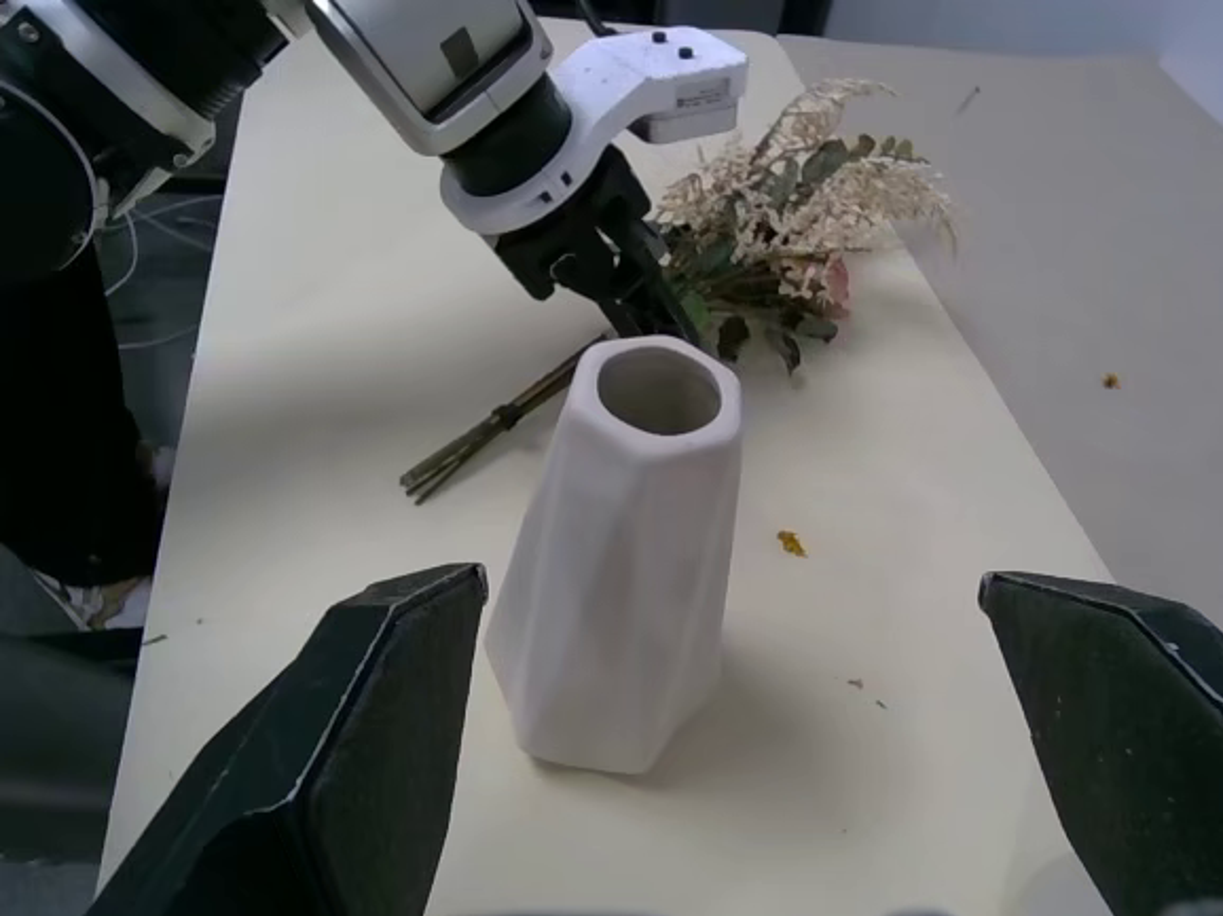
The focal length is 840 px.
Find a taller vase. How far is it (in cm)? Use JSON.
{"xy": [608, 614], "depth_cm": 22.5}
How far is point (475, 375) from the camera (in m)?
0.393
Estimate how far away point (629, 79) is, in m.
0.301
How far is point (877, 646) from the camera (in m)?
0.342
